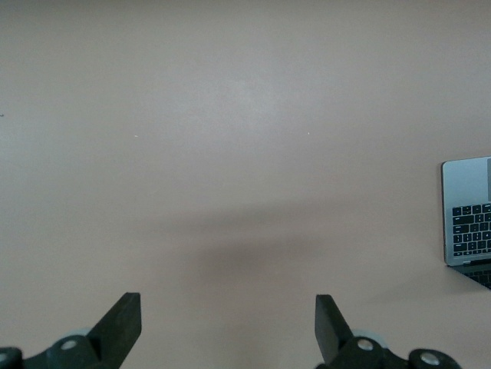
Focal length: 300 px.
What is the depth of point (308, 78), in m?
0.550
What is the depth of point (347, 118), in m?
0.559
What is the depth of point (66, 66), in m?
0.548
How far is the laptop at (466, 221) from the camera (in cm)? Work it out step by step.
Real size ≈ 23.4 cm
Opposite edges: (466, 159), (466, 275)
Apparent size = 275 - 159 = 116 px
Depth = focal length · real size / apparent size = 300 · 23.4 / 116 = 60.5 cm
